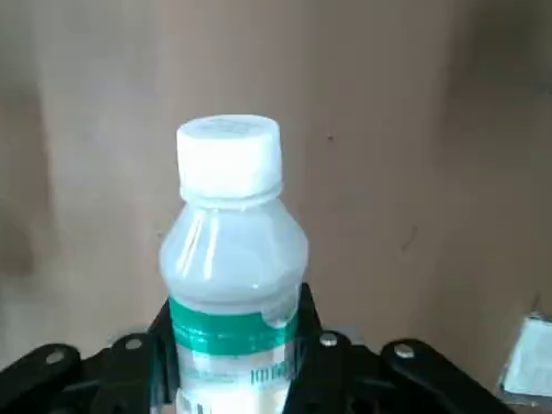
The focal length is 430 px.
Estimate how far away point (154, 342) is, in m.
0.110
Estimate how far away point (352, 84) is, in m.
0.294
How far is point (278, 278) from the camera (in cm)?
11.1
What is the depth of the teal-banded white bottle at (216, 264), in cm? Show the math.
Physical size ≈ 4.0 cm
Opposite edges: (160, 264), (305, 264)
Size in pixels = 305 - 160 = 145 px
Depth = focal length * physical size / size in pixels = 430 * 4.0 / 145 = 11.9 cm
